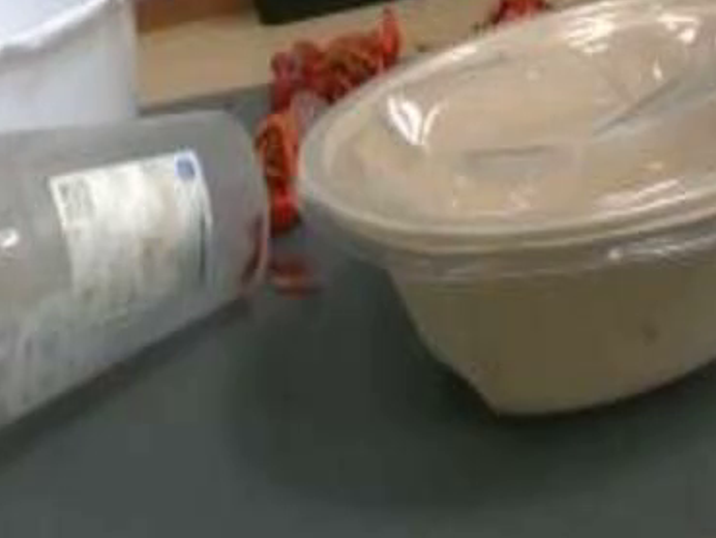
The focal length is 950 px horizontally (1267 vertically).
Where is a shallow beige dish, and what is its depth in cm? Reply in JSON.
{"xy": [567, 182], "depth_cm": 24.0}
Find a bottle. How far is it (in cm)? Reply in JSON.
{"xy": [45, 256], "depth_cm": 30.9}
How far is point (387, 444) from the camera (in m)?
0.302
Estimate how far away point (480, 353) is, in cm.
27.9
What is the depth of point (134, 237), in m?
0.328
